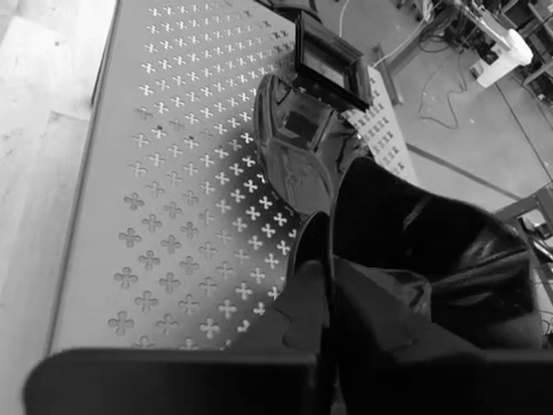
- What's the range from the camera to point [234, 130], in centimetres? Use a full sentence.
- The z-distance from the camera to point [234, 130] is 20.3 cm.
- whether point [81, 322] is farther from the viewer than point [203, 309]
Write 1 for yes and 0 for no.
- 0
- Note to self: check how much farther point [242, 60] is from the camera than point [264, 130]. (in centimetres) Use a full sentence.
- Compared with point [264, 130], point [242, 60] is farther from the lens by 5.1 cm.
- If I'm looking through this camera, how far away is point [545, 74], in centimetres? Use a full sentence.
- Point [545, 74] lies at roughly 492.3 cm from the camera.
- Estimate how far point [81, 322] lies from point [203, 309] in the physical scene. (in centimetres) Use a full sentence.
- The direct distance between point [203, 309] and point [81, 322] works out to 4.2 cm.
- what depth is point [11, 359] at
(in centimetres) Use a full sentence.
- In this image, the depth of point [11, 359] is roughly 23.1 cm.
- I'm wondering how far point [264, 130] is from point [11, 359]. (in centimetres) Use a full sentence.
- As the crow flies, point [11, 359] to point [264, 130] is 20.8 cm.
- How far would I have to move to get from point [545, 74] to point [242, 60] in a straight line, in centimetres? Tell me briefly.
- Straight-line distance, point [545, 74] to point [242, 60]: 617.1 cm.
